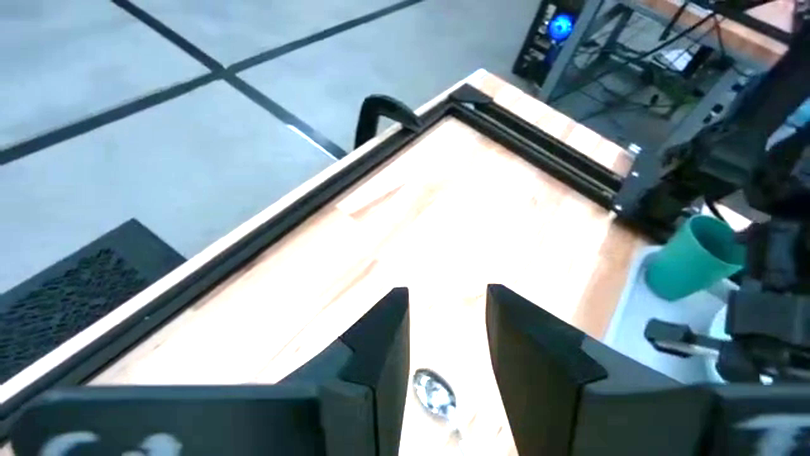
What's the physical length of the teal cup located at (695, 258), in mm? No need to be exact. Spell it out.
one hundred sixteen millimetres
